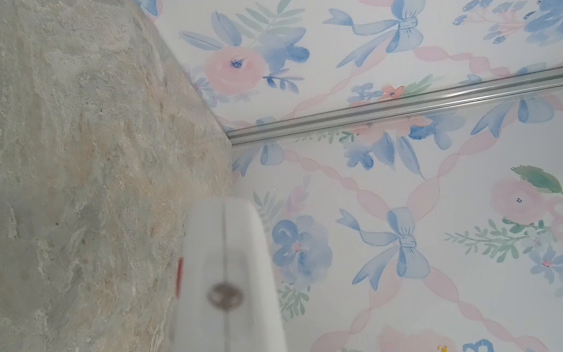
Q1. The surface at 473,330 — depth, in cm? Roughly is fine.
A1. The camera is 75 centimeters from the surface at 473,330.

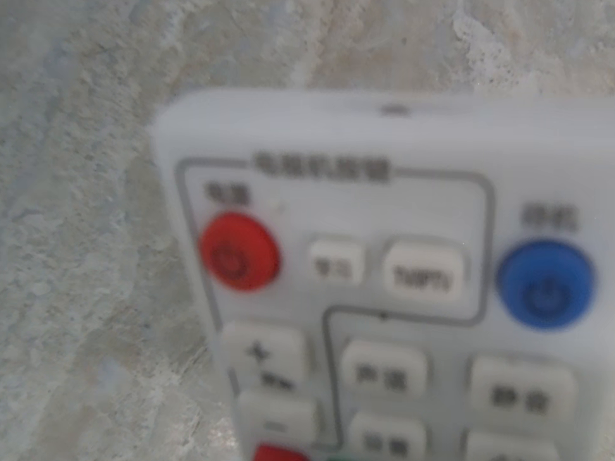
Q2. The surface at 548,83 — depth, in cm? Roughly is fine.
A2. The camera is 12 centimeters from the surface at 548,83.

